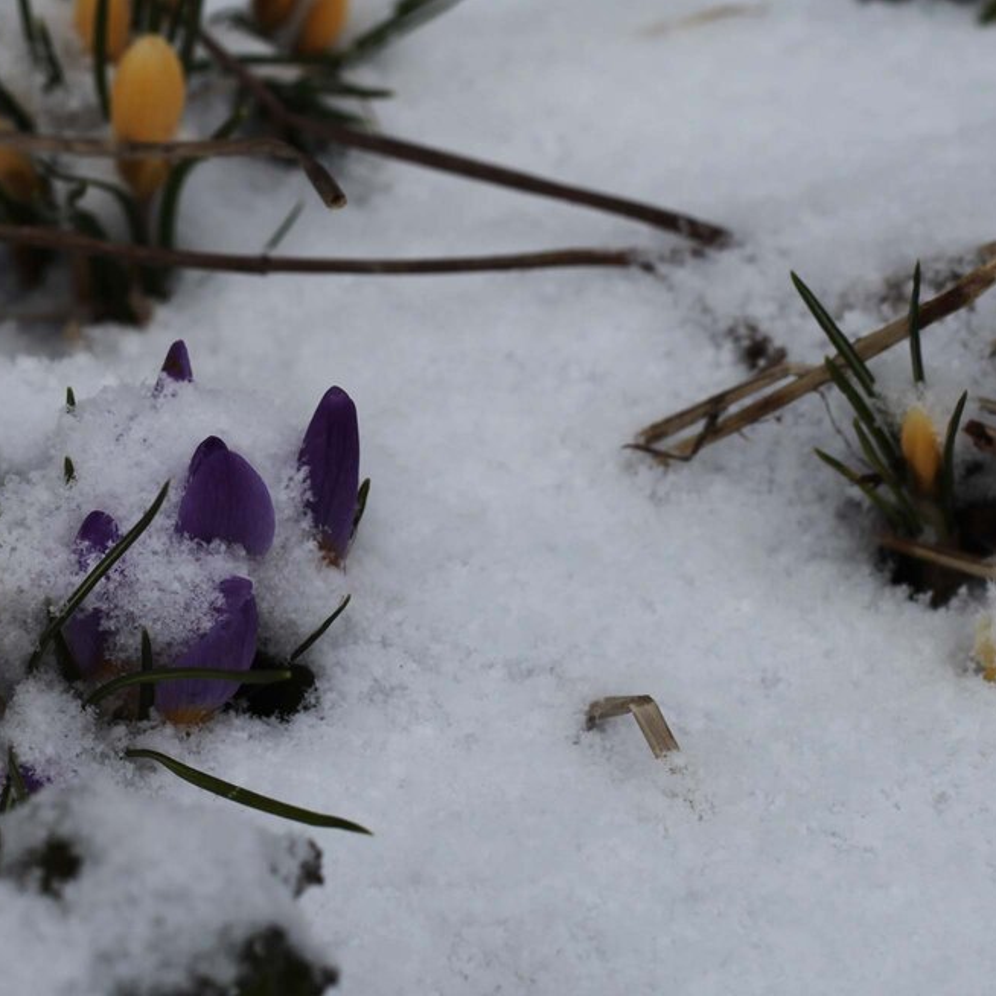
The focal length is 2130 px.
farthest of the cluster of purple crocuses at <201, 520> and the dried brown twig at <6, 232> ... The dried brown twig.
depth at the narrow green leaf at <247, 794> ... 36 centimeters.
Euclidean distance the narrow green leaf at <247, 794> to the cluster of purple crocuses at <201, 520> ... 6 centimeters.
